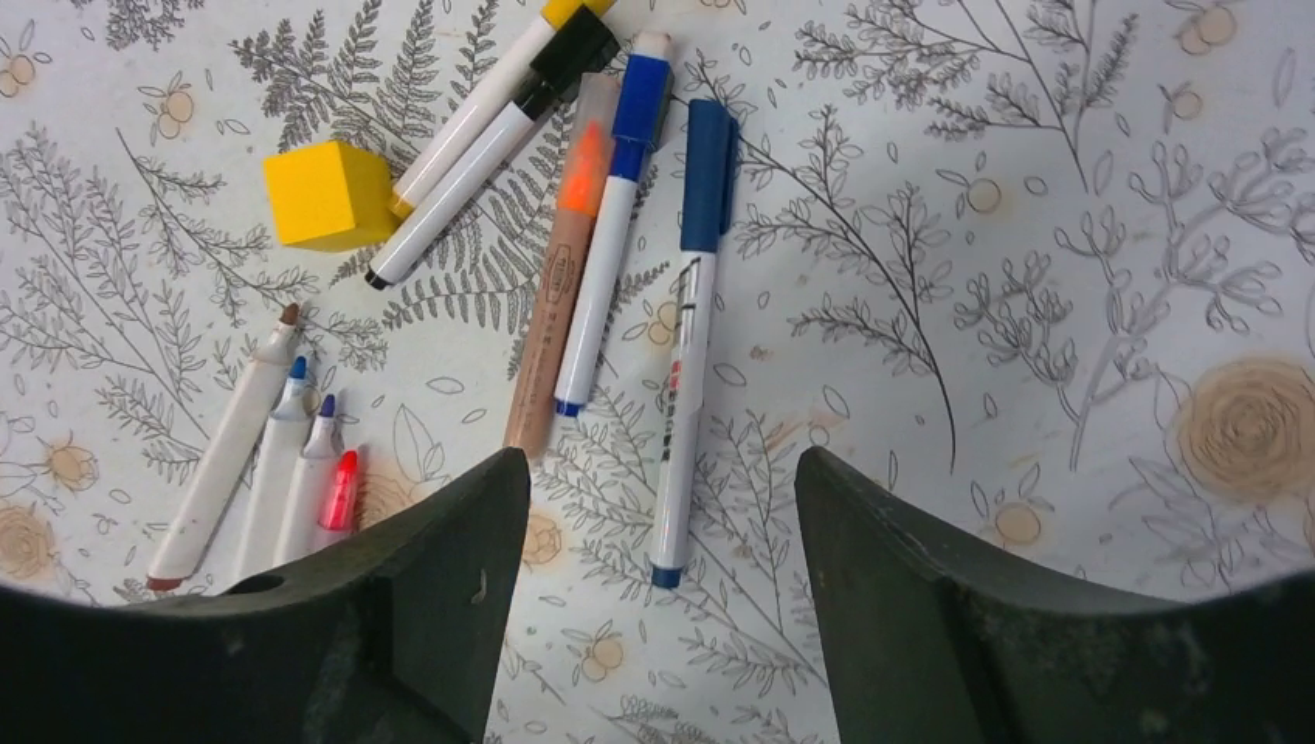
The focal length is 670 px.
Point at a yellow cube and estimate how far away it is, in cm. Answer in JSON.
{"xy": [326, 179], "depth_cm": 18.7}
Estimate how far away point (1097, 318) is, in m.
0.18
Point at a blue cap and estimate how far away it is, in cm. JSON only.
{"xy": [714, 130], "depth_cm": 18.4}
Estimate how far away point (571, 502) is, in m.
0.21
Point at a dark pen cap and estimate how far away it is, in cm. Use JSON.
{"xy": [582, 47], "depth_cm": 18.7}
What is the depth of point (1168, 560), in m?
0.19
